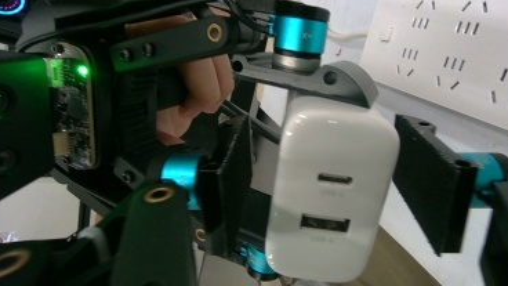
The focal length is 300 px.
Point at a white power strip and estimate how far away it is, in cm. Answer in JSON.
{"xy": [475, 46], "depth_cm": 19.8}
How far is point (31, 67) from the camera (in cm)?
8.3
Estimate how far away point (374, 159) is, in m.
0.06
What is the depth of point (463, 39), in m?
0.21
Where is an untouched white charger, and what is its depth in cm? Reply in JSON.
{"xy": [338, 148], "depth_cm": 5.6}
